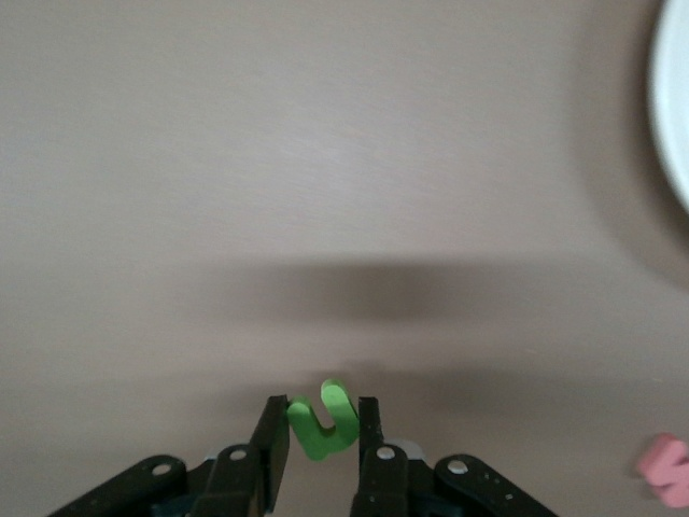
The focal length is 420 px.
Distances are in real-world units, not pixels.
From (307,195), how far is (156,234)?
7.6 centimetres

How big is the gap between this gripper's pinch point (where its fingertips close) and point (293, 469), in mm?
67

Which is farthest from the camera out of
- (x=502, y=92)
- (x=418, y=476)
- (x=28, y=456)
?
(x=28, y=456)

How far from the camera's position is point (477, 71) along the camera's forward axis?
191 mm

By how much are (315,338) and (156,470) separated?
106 millimetres

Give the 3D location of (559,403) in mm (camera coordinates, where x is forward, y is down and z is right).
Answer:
(207, 70, 105)

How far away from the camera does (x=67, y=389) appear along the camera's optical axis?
21.1 centimetres

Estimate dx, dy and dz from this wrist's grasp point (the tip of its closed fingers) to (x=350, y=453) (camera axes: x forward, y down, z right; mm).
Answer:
(47, 35, 12)

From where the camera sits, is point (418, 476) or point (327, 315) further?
point (327, 315)

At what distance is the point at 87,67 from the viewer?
0.194 metres

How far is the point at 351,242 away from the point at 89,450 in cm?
17.3

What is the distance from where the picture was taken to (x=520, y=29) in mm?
189

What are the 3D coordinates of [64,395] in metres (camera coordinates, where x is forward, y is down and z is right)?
(0.212, 0.068, -0.145)

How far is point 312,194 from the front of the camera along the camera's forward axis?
199 millimetres

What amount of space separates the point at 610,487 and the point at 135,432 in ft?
0.803

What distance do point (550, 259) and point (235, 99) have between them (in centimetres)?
16.8

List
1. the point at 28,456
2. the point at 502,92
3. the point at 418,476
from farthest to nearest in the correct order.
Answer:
the point at 28,456
the point at 502,92
the point at 418,476

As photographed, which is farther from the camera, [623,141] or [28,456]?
[28,456]

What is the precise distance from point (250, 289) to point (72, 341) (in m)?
0.095

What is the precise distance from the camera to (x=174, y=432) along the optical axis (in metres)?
0.212

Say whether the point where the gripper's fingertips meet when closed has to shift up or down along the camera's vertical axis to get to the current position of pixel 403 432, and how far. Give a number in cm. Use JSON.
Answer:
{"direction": "down", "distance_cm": 2.3}

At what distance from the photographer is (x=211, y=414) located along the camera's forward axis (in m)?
0.211

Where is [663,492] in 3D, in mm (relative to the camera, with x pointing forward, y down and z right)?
(205, 113, 156)

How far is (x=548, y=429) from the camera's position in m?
0.208

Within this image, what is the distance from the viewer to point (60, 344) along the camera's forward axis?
209 millimetres

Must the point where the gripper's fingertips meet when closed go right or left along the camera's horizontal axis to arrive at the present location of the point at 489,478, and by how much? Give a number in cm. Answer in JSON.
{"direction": "right", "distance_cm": 4.6}
